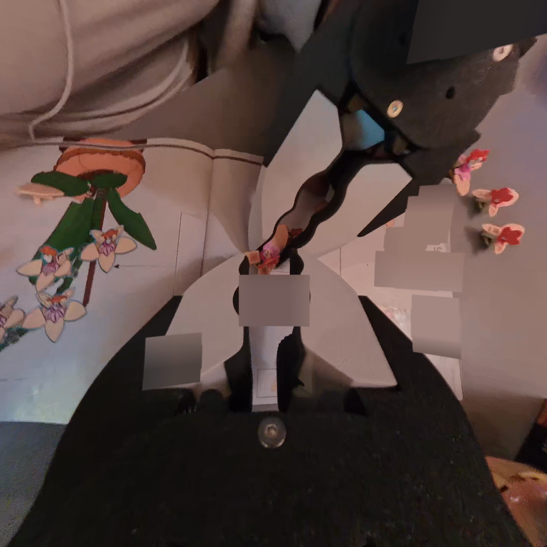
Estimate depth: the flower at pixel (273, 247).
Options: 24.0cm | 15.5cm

15.5cm

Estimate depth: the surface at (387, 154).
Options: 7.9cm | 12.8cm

12.8cm

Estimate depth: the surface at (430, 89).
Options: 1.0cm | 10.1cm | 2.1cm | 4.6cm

10.1cm

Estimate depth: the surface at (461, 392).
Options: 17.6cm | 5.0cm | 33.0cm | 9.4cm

17.6cm

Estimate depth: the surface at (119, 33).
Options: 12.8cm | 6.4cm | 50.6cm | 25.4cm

12.8cm

